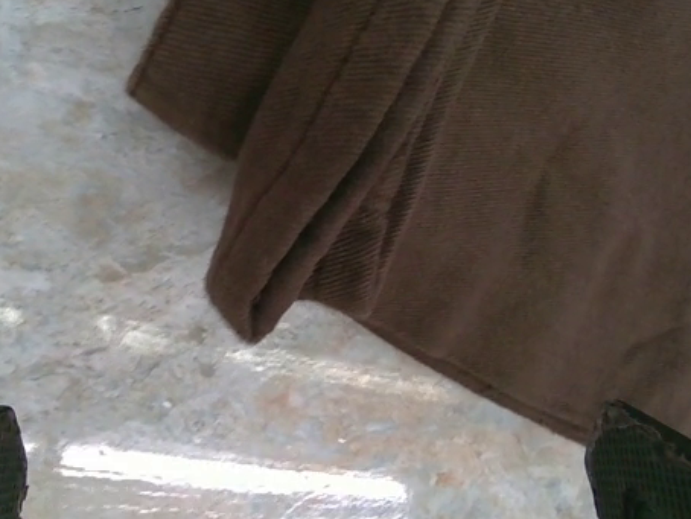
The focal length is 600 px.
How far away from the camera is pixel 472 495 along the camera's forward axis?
0.26 meters

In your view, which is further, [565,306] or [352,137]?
[565,306]

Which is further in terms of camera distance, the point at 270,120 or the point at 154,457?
the point at 154,457

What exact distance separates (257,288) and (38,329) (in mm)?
90

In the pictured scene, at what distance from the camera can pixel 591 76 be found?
0.640 feet

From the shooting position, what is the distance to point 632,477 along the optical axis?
0.09 meters

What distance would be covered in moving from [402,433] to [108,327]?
0.12m

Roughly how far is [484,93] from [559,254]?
2.51 inches

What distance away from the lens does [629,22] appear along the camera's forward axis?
0.20 metres

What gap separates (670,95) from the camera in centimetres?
21.1

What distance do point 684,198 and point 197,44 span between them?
187 mm

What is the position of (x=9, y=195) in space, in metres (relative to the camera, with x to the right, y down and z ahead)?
(-0.096, -0.018, 0.163)

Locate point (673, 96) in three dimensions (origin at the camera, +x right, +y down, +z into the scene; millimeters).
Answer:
(113, -56, 212)

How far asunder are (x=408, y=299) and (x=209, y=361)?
0.227 feet

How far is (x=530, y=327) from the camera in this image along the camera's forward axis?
0.21m

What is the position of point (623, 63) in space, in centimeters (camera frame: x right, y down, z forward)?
(9.0, -6.4, 19.9)

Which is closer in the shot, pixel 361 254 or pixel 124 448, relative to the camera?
pixel 361 254

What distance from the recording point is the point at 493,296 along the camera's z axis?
0.20m

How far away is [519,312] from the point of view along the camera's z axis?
0.21 meters

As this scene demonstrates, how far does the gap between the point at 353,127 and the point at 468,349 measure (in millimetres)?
108

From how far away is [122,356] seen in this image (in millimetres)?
186
